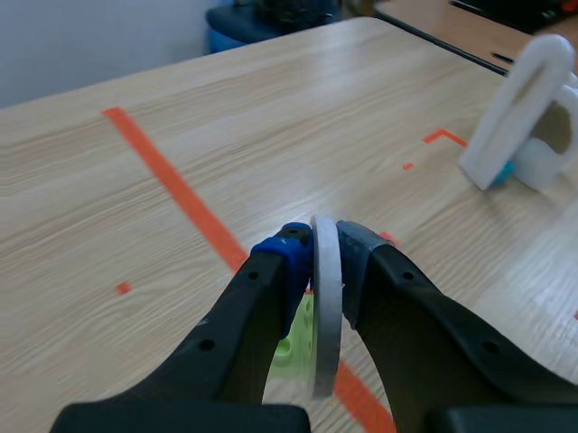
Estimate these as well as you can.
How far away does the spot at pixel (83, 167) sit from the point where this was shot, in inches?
12.8in
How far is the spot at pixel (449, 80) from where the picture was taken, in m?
0.484m
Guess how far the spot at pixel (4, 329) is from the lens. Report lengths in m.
0.232m
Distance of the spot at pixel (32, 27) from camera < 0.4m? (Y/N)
N
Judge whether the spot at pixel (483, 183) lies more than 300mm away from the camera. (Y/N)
Y
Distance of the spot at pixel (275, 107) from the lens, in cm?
40.4cm
